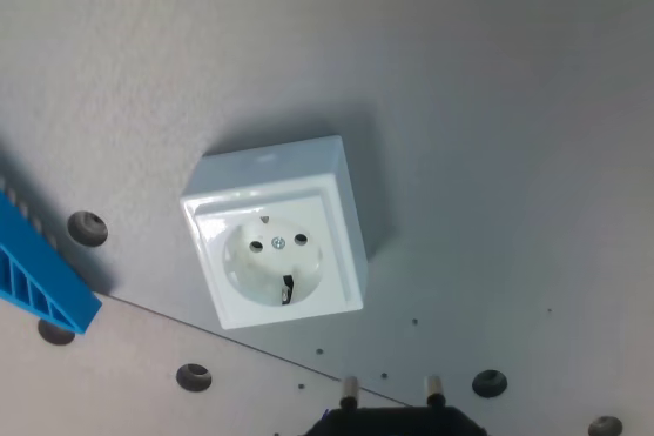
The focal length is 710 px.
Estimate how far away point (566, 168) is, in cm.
31.2
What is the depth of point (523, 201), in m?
0.32
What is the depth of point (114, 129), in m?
0.30
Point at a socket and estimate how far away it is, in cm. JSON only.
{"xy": [270, 212], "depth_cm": 27.1}
